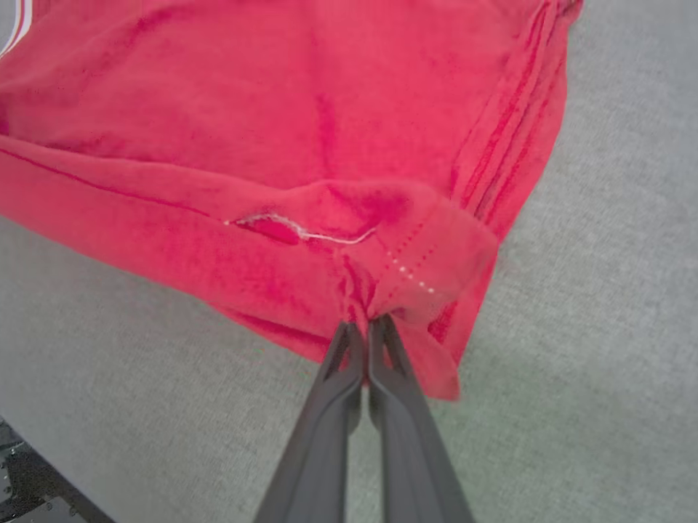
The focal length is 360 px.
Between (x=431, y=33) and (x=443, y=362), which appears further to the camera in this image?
(x=431, y=33)

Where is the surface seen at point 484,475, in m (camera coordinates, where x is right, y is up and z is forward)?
(0.059, -0.093, 0.154)

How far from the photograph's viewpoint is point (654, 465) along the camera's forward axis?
0.144 metres

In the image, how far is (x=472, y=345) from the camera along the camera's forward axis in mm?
166

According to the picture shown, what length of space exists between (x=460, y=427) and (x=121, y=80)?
279 millimetres

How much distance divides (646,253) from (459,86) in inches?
4.96

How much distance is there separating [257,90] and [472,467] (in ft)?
0.744

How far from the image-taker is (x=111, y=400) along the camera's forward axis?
19.9cm

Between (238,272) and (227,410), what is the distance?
7.1cm

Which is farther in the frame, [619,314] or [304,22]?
[304,22]

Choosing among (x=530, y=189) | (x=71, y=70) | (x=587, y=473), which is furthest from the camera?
(x=71, y=70)

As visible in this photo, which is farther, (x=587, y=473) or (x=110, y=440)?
(x=110, y=440)

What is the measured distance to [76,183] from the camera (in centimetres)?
20.0

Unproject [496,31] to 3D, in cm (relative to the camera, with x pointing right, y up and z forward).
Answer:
(8.3, 13.0, 20.0)

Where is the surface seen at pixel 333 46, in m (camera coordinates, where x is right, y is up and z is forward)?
(-0.009, 0.125, 0.207)

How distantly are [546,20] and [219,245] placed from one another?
0.216 m

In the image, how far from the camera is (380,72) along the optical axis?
0.659ft

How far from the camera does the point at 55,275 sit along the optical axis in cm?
22.2

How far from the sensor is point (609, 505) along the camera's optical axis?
5.65 inches

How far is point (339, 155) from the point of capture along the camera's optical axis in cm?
19.2

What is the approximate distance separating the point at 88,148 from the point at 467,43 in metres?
0.227

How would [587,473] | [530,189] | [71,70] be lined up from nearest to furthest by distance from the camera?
[587,473] → [530,189] → [71,70]

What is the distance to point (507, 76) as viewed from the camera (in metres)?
0.193
